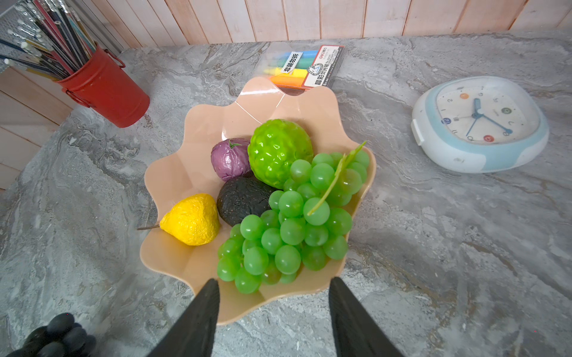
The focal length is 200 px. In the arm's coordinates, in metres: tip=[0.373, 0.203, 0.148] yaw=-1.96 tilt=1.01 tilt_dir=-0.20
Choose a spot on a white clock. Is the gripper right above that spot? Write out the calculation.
White clock: at (479, 125)
Where the gripper would land: (297, 290)
Offset right in the image ≈ 0.185 m
Offset up in the image ≈ 0.132 m
Image right, in the arm's axes = (cos(yaw), sin(yaw)) = (cos(-1.96), sin(-1.96)) = (-0.379, -0.925)
Image up, in the arm's axes = (-sin(yaw), cos(yaw)) = (0.925, -0.379)
Move = offset right · image right + offset up · image up = 0.185 · (-0.379, -0.925) + 0.132 · (0.925, -0.379) = (0.052, -0.221) m
Target = tip + move = (0.373, 0.203) + (0.052, -0.221) = (0.425, -0.018) m
Distance to move = √(0.052² + (-0.221)²) = 0.227 m
Lined up (within 0.02 m)? 0.227 ≥ 0.02, so no
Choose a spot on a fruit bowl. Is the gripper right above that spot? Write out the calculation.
Fruit bowl: at (179, 176)
Where the gripper would land: (297, 290)
Offset right in the image ≈ -0.149 m
Offset up in the image ≈ 0.125 m
Image right, in the arm's axes = (cos(yaw), sin(yaw)) = (cos(-1.96), sin(-1.96)) = (-0.379, -0.925)
Image up, in the arm's axes = (-sin(yaw), cos(yaw)) = (0.925, -0.379)
Move = offset right · image right + offset up · image up = -0.149 · (-0.379, -0.925) + 0.125 · (0.925, -0.379) = (0.172, 0.090) m
Target = tip + move = (0.373, 0.203) + (0.172, 0.090) = (0.545, 0.293) m
Distance to move = √(0.172² + 0.090²) = 0.194 m
Lined up (within 0.02 m)? 0.194 ≥ 0.02, so no
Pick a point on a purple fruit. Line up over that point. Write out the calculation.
Purple fruit: at (229, 154)
Where the gripper would land: (297, 290)
Offset right in the image ≈ -0.070 m
Offset up in the image ≈ 0.132 m
Image right, in the arm's axes = (cos(yaw), sin(yaw)) = (cos(-1.96), sin(-1.96)) = (-0.379, -0.925)
Image up, in the arm's axes = (-sin(yaw), cos(yaw)) = (0.925, -0.379)
Move = offset right · image right + offset up · image up = -0.070 · (-0.379, -0.925) + 0.132 · (0.925, -0.379) = (0.149, 0.015) m
Target = tip + move = (0.373, 0.203) + (0.149, 0.015) = (0.522, 0.218) m
Distance to move = √(0.149² + 0.015²) = 0.150 m
Lined up to begin with (within 0.02 m)? 0.150 ≥ 0.02, so no
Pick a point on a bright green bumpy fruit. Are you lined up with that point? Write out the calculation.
Bright green bumpy fruit: at (281, 144)
Where the gripper would land: (297, 290)
Offset right in the image ≈ -0.005 m
Offset up in the image ≈ 0.119 m
Image right, in the arm's axes = (cos(yaw), sin(yaw)) = (cos(-1.96), sin(-1.96)) = (-0.379, -0.925)
Image up, in the arm's axes = (-sin(yaw), cos(yaw)) = (0.925, -0.379)
Move = offset right · image right + offset up · image up = -0.005 · (-0.379, -0.925) + 0.119 · (0.925, -0.379) = (0.112, -0.040) m
Target = tip + move = (0.373, 0.203) + (0.112, -0.040) = (0.485, 0.163) m
Distance to move = √(0.112² + (-0.040)²) = 0.119 m
Lined up (within 0.02 m)? 0.119 ≥ 0.02, so no
